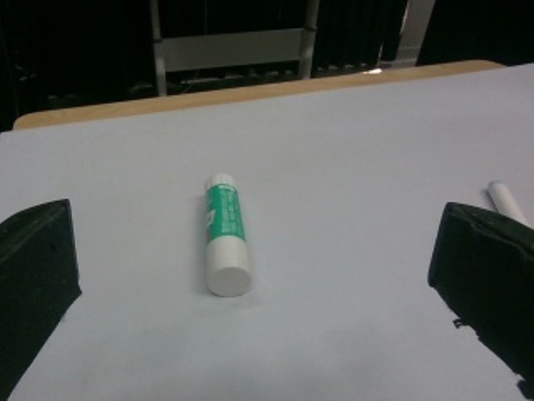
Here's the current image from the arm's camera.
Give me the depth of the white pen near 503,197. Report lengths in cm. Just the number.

27.5

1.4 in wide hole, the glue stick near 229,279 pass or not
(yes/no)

yes

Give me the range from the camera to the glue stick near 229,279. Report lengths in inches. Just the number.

8.1

